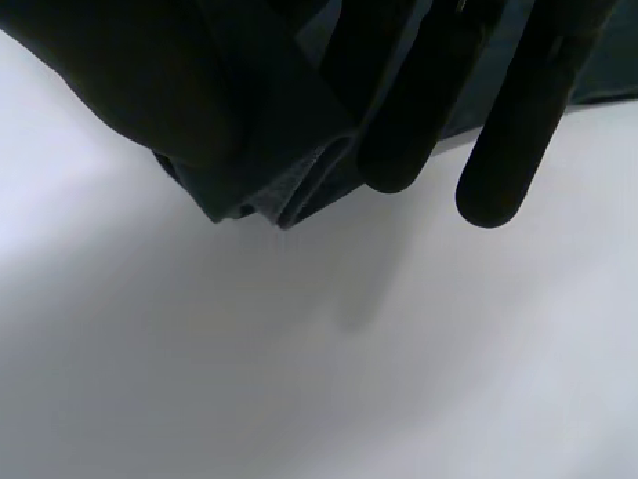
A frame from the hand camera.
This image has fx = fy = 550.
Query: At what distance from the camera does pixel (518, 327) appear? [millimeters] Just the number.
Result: 222
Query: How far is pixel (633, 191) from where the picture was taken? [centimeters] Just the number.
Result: 27.9
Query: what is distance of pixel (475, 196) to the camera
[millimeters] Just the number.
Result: 133
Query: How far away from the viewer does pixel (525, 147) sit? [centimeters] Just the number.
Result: 12.7
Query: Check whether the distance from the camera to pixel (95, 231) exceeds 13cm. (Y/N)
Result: Y
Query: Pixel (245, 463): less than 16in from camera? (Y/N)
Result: Y
